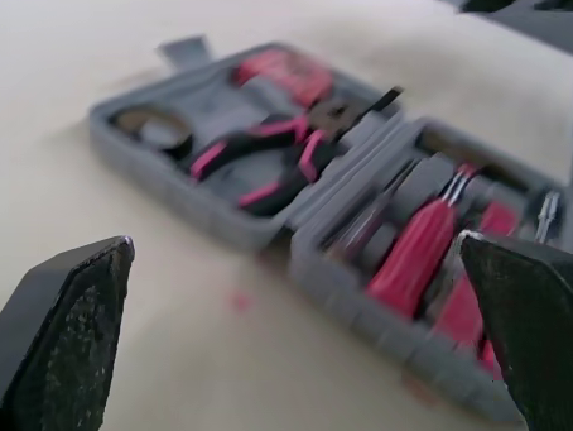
<question>From where this photo was taken, how far away is the spot at pixel (x=96, y=426), in centimetres? Reply in plain English.</question>
<answer>Around 8 centimeters.</answer>
<question>What's the distance from my viewpoint to the spot at pixel (x=51, y=283), in centimetres? Reply in plain English.</question>
<answer>Roughly 7 centimeters from the viewpoint.</answer>
<question>what depth is the spot at pixel (x=524, y=209) at
In centimetres, please. Reply in plain English.</question>
<answer>About 31 centimeters from the camera.</answer>
